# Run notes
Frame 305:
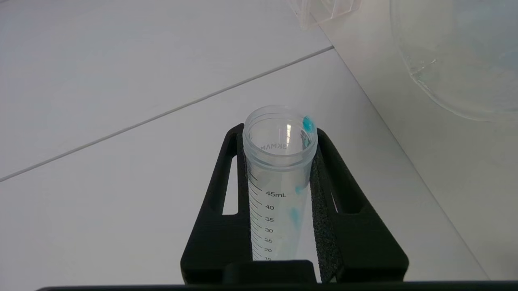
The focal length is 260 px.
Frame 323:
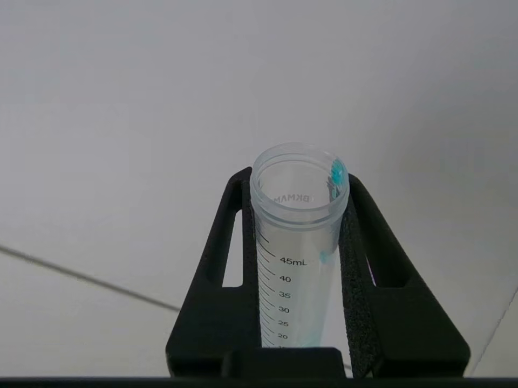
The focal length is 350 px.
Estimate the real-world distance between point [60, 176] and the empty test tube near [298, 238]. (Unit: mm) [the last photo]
276 millimetres
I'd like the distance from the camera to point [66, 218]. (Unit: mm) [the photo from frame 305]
372 millimetres
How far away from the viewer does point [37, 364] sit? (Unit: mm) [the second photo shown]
329 millimetres
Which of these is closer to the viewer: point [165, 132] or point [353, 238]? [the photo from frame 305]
point [353, 238]
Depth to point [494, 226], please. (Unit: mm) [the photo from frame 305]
270 millimetres
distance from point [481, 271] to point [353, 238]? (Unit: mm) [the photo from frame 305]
338 millimetres
